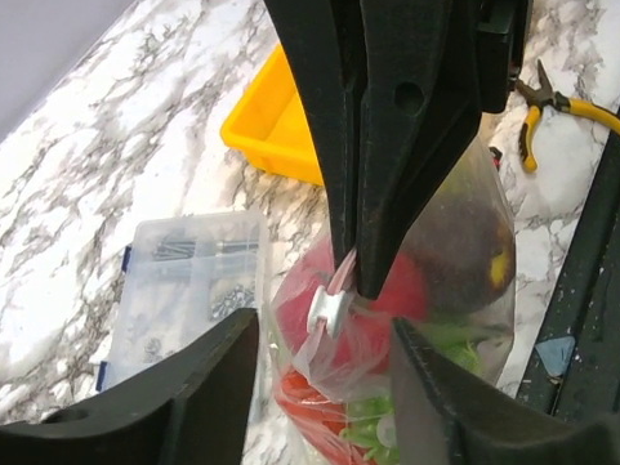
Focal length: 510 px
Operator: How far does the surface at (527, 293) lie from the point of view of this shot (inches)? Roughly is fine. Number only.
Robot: 17
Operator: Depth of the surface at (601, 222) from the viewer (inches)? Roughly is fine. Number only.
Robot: 18
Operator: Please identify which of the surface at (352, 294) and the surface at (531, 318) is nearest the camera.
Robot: surface at (352, 294)
